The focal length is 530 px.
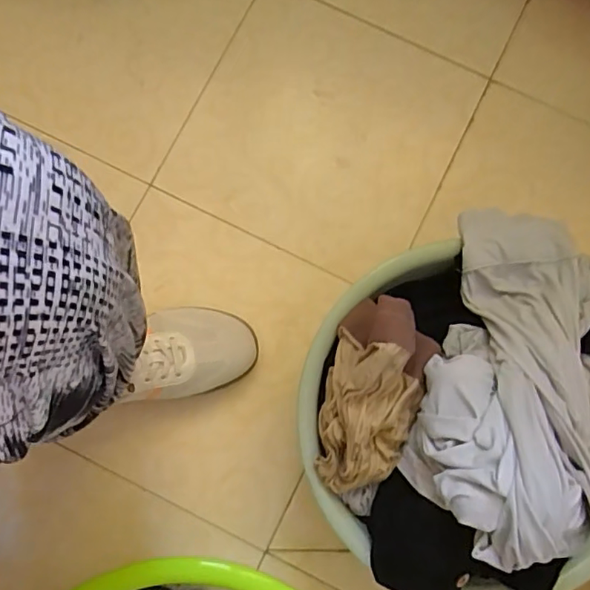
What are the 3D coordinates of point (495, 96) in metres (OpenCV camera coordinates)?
(0.240, -0.237, 0.648)

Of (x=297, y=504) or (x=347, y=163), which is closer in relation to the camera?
(x=297, y=504)

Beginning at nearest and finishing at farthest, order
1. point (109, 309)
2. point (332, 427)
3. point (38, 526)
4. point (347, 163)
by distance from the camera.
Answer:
point (109, 309) → point (332, 427) → point (38, 526) → point (347, 163)

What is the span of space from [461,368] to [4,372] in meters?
0.33

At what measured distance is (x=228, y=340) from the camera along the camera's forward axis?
21.42 inches

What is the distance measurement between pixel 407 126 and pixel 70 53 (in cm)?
44.7

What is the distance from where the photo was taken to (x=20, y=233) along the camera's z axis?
0.15 m

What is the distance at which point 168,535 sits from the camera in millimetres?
542

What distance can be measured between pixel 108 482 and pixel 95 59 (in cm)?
51.5

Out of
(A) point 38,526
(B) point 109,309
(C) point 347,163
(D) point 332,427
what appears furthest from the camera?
(C) point 347,163

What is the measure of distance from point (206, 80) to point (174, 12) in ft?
0.36

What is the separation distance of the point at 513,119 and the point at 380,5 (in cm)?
21.5

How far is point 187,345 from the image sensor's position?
0.53m

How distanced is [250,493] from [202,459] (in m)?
0.06

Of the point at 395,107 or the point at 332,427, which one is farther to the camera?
the point at 395,107

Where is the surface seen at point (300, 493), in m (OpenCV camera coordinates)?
(0.006, 0.210, 0.551)

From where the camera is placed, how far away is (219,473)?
55.7 cm

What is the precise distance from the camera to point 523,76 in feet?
2.21

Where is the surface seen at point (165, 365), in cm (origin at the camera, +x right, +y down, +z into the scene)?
(-12.6, 6.9, 50.6)

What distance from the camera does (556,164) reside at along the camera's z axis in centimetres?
61.7

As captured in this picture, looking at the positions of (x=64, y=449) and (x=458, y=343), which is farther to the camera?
(x=64, y=449)

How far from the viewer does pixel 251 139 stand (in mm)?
625

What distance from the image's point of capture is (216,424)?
1.870 feet
